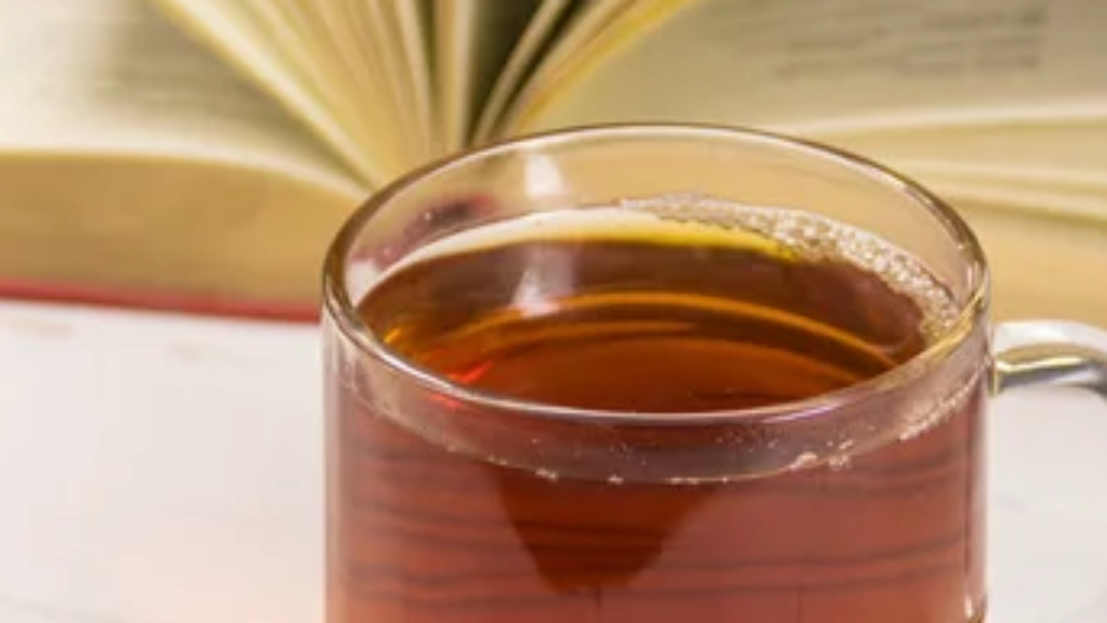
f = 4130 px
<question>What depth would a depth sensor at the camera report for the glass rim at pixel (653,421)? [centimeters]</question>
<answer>46.9</answer>
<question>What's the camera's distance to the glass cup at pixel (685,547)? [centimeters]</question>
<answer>47.7</answer>
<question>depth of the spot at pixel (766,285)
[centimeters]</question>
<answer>52.3</answer>
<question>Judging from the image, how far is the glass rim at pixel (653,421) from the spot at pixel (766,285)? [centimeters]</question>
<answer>5.8</answer>
